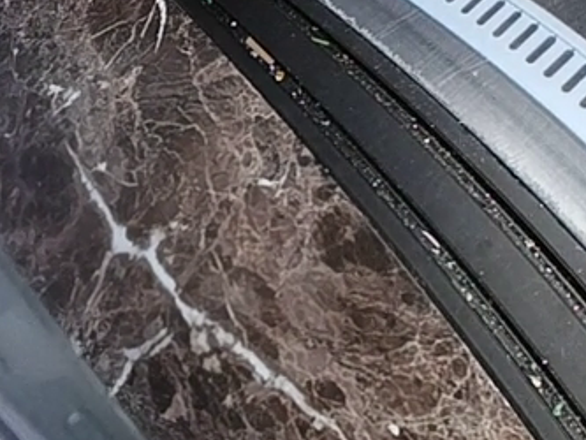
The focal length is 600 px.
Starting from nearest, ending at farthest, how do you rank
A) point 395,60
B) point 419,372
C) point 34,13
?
1. point 419,372
2. point 395,60
3. point 34,13

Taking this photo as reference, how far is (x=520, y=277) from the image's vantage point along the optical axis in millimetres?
223

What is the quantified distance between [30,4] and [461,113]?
0.415 m

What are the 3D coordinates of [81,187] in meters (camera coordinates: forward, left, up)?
(0.360, 0.131, 0.021)

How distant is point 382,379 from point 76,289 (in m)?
0.189

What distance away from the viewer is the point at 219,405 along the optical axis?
0.865ft

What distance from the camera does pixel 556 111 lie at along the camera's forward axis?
0.235 meters

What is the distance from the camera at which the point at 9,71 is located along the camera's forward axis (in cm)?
46.3

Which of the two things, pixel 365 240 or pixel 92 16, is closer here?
pixel 365 240

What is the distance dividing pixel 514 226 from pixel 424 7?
0.119 metres

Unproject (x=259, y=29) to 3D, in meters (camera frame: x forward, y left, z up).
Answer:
(0.335, 0.018, 0.109)

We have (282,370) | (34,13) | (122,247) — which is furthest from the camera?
(34,13)

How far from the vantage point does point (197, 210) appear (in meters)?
0.309

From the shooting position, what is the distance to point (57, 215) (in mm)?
363

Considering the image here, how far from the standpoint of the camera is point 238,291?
28.0cm

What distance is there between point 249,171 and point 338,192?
0.052 meters

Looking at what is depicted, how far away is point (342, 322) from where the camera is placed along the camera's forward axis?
0.251 m

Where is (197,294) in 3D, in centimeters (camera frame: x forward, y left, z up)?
(29.0, 4.6, -3.6)

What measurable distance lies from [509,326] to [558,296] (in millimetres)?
22

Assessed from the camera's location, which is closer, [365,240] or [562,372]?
[562,372]

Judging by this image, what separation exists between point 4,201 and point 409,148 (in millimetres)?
291

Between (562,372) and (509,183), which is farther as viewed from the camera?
(509,183)

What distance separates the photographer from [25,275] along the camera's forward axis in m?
0.360
